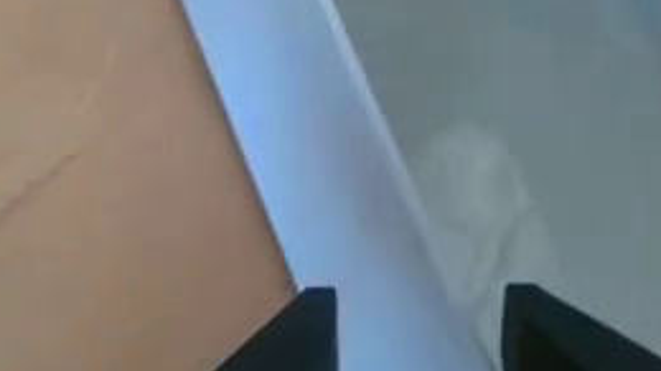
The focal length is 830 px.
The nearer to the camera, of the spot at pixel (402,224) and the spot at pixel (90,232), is the spot at pixel (402,224).
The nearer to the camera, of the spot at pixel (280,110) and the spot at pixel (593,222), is the spot at pixel (280,110).
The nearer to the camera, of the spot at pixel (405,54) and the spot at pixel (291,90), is the spot at pixel (291,90).
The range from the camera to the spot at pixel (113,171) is 6.1 inches.
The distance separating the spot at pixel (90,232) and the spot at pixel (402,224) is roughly 2.4 inches.
